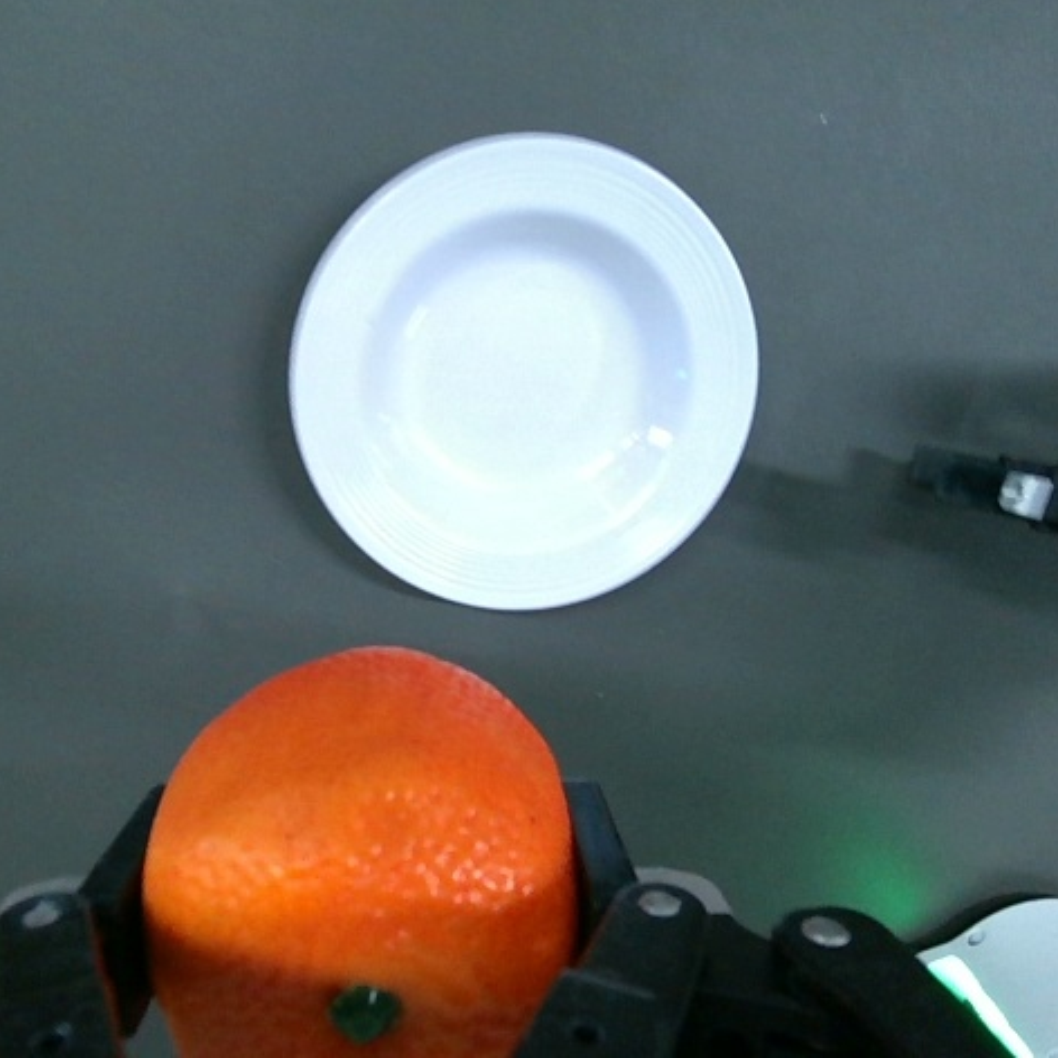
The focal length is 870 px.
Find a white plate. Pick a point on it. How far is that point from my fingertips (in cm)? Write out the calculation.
Where the fingertips would meet: pixel (378, 857), depth: about 16.4 cm
White plate: pixel (527, 364), depth: about 43.1 cm
Ahead = object depth - fingertip depth = 43.1 - 16.4 = 26.7 cm
Right of the fingertips: about 5.7 cm
Down from the fingertips: about -14.4 cm
Distance = sqrt(ahead^2 + right^2 + down^2) = sqrt(26.7^2 + 5.7^2 + (-14.4)^2) = 30.9 cm
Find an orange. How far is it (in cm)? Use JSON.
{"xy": [359, 884], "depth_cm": 10.7}
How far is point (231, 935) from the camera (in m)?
0.109
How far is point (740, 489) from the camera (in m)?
0.469
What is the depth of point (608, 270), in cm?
41.4
